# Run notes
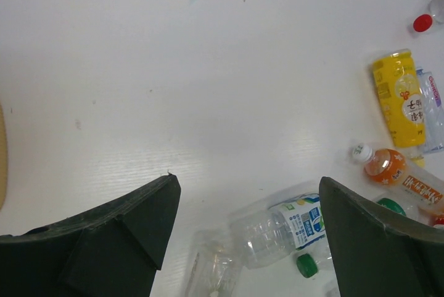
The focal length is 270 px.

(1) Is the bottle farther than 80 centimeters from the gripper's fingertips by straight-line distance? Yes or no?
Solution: no
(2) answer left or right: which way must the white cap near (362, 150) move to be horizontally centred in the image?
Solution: left
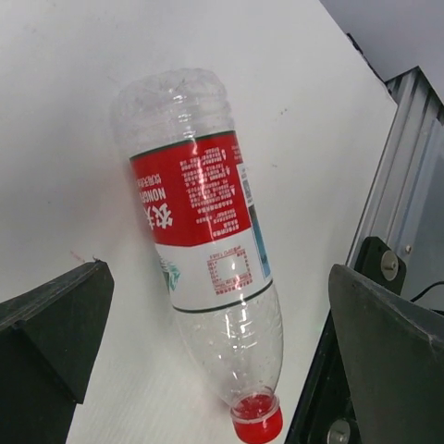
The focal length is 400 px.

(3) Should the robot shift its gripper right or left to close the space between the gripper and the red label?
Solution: left
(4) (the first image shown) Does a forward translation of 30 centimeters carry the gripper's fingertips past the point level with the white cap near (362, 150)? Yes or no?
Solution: yes
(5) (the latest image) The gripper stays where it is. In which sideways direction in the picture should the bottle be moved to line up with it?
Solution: right
